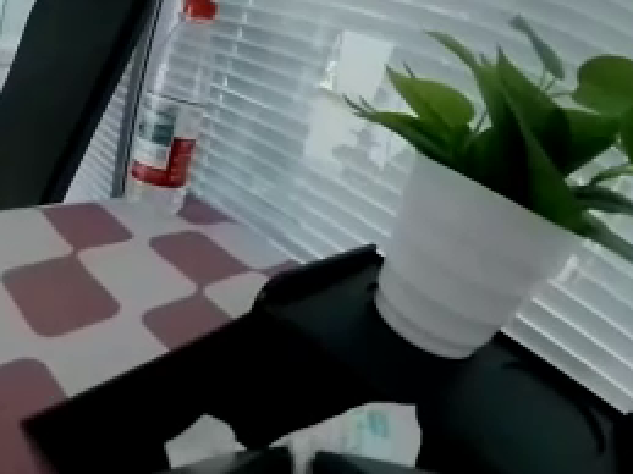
Input: Compute the depth of the white pot in camera coordinates. (in cm) Digits only.
Output: 17.4
Input: The white pot: how wide in cm? Digits only.
Output: 8.1
